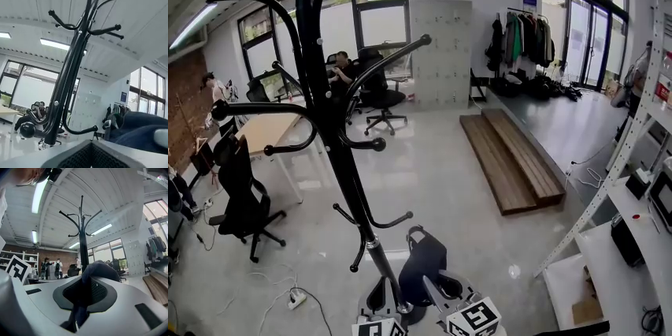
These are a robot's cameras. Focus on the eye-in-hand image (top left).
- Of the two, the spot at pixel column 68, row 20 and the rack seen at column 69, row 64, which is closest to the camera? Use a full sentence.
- When the spot at pixel column 68, row 20 and the rack seen at column 69, row 64 are compared by distance to the camera, the closer is the rack seen at column 69, row 64.
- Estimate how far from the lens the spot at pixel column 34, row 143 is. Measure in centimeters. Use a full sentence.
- The camera sees the spot at pixel column 34, row 143 at a depth of 198.2 centimeters.
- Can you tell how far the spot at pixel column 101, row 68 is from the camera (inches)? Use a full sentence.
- Relative to the camera, the spot at pixel column 101, row 68 sits at a depth of 136.5 inches.
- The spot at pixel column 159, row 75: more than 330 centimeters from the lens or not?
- Yes
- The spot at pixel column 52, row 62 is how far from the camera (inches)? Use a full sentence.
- Seen from the camera, the spot at pixel column 52, row 62 lies at a depth of 147.6 inches.
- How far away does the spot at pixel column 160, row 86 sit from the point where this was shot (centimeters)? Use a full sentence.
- The distance from the camera to the spot at pixel column 160, row 86 is 474.3 centimeters.
